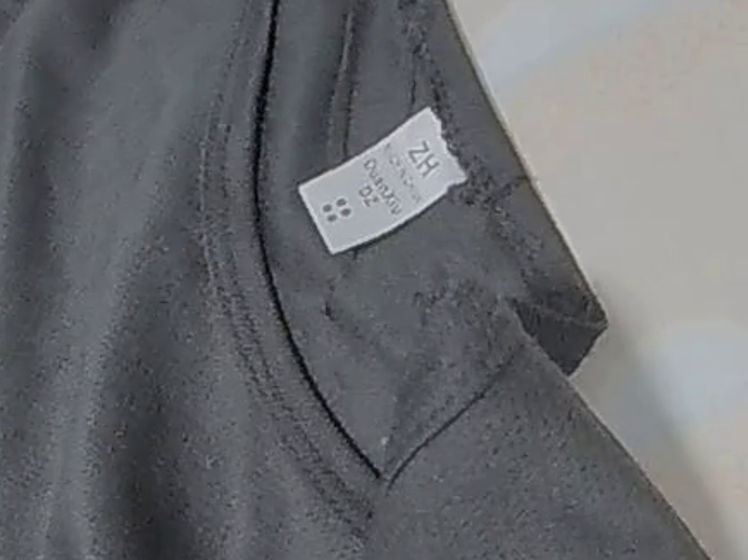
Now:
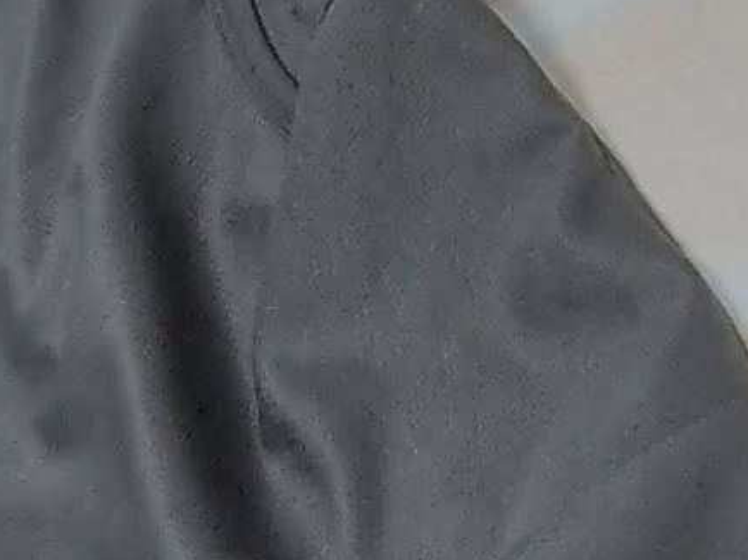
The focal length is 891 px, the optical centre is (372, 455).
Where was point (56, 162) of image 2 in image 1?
[34, 467]
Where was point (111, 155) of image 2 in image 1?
[104, 508]
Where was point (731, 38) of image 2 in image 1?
out of view
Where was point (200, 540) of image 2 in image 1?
out of view
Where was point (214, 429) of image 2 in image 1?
out of view
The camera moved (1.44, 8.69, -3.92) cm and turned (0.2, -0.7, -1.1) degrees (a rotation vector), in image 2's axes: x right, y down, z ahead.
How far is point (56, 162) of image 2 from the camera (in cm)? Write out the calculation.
Same point in image 1: (34, 467)
Lens distortion: too large to triangulate
Depth by eye ≈ 24.3 cm
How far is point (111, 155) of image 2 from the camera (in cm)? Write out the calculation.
Same point in image 1: (104, 508)
Lens distortion: too large to triangulate
Depth by eye ≈ 21.6 cm
